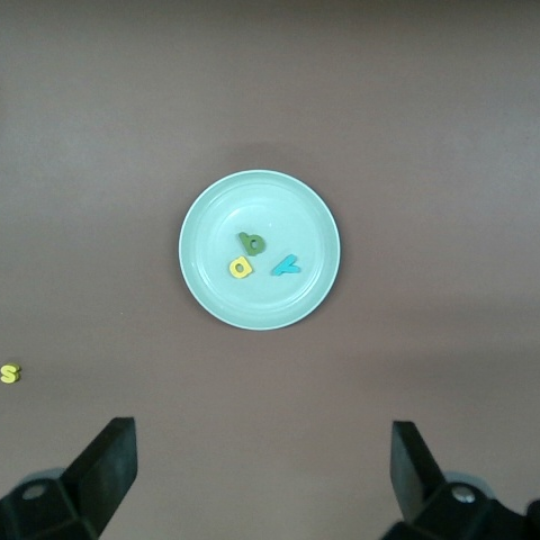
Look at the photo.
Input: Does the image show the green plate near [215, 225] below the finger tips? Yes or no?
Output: no
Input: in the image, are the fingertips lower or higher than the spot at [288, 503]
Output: higher
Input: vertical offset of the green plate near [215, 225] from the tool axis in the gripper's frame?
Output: up 73 millimeters
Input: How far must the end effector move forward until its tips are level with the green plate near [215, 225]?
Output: about 399 millimeters
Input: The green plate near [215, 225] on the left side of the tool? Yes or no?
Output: yes
